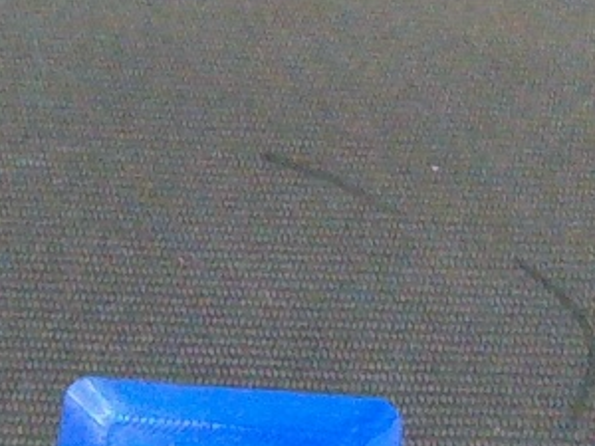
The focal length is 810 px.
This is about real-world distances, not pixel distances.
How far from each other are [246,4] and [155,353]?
0.12 meters

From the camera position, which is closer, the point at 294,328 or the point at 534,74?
the point at 294,328

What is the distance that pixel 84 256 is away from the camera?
0.602ft

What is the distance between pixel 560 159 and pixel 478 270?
0.04 metres

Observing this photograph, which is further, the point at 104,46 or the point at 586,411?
the point at 104,46

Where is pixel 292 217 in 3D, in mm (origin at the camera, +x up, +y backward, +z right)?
(1, -198, -2)

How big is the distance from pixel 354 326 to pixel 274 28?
9.6 cm

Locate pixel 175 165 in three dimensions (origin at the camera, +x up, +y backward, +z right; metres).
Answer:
(0.015, -0.202, -0.031)

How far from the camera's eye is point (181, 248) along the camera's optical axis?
0.19 metres

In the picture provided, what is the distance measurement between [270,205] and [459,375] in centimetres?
5.9

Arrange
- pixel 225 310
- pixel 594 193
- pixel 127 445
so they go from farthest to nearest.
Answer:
1. pixel 594 193
2. pixel 225 310
3. pixel 127 445

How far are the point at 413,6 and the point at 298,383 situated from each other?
5.06 inches

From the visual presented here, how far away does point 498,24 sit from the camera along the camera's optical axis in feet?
0.82

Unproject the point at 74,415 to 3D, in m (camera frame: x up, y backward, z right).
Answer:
(-0.023, -0.094, -0.027)

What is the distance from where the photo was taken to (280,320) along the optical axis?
0.600 ft

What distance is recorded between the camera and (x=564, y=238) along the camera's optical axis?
0.675 feet

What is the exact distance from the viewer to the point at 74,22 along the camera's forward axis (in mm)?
224

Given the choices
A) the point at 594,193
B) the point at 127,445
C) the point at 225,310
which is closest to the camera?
the point at 127,445

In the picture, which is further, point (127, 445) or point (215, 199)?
point (215, 199)

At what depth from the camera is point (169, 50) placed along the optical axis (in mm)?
223

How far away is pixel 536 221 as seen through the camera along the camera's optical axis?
20.7cm

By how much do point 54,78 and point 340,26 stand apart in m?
0.08

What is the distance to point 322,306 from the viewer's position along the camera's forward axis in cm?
18.6
